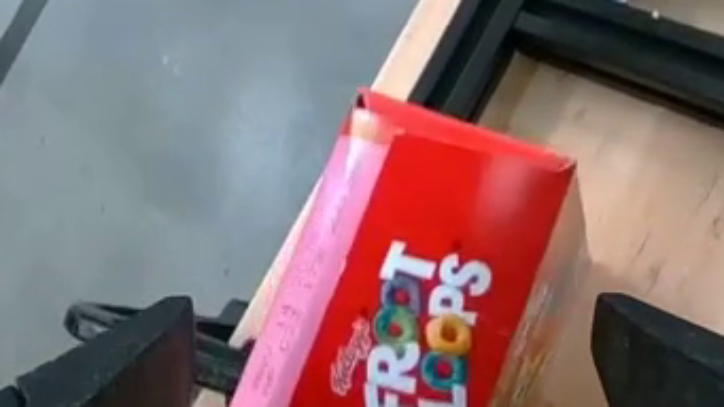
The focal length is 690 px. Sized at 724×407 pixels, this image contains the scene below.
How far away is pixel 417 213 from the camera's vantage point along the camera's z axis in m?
0.12

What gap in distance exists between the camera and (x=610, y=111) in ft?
0.77

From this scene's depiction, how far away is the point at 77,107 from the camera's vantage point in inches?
56.90

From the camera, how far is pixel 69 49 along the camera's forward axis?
149.1 centimetres

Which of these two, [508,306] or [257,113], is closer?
[508,306]

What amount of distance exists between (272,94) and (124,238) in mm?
404

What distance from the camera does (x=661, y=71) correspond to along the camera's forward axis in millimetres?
216

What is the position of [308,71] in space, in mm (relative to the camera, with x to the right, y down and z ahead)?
(-99, -244, 1271)

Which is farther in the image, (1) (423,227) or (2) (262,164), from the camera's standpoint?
(2) (262,164)

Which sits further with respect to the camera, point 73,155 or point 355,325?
point 73,155

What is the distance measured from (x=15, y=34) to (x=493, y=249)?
170.9 centimetres

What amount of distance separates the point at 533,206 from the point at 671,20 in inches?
5.23

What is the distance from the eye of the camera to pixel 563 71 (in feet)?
0.79

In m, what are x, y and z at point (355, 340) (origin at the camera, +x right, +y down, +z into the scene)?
(-0.001, 0.023, 0.118)

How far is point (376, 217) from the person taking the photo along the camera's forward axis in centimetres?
12.1

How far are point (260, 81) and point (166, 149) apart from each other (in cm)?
23.0

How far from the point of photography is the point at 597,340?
0.353 feet

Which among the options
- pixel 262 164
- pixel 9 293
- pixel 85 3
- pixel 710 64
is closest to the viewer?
pixel 710 64

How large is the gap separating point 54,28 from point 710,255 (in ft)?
5.22

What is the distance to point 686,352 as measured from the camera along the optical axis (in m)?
0.08

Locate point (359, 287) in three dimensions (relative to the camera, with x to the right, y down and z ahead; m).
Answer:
(0.000, 0.014, 0.119)

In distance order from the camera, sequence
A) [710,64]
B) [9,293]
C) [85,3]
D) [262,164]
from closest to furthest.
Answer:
[710,64]
[262,164]
[9,293]
[85,3]

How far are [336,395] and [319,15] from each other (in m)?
1.24
